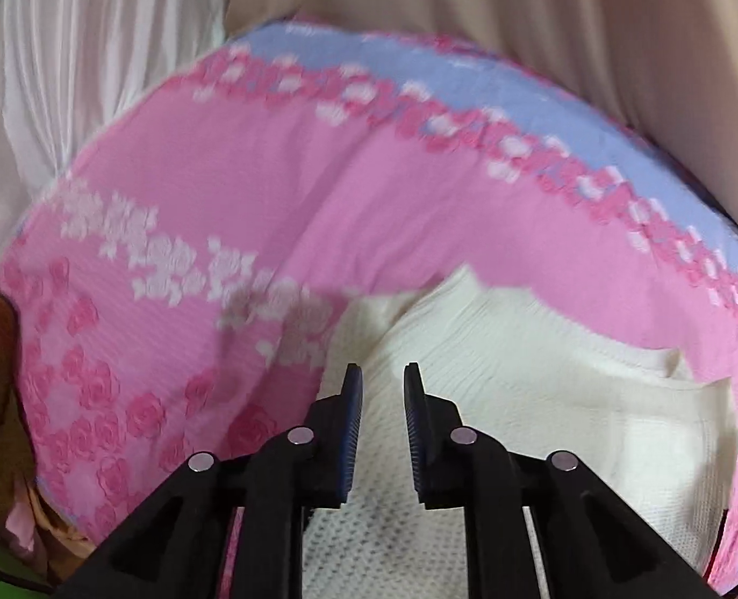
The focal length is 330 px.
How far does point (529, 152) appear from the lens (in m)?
0.323

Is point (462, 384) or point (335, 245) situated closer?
point (462, 384)

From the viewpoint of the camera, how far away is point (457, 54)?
448 mm

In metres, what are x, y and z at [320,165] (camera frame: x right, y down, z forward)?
(-0.045, -0.121, 0.285)

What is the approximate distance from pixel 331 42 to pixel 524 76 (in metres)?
0.340

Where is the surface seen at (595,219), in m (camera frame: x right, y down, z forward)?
(0.242, -0.084, 0.290)

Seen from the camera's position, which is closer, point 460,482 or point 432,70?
point 460,482

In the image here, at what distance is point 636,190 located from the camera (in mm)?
333

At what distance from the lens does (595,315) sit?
0.239 meters

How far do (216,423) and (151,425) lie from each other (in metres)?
0.050

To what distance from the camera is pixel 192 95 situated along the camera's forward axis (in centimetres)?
33.5

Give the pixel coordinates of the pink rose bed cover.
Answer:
(223, 196)

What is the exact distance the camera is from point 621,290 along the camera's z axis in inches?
9.99

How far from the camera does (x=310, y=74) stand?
0.363 metres

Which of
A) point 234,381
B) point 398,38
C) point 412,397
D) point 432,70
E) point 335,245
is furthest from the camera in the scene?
point 398,38

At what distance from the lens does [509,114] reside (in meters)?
0.357

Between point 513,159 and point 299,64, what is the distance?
1.042 feet

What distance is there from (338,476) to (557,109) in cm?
55.4
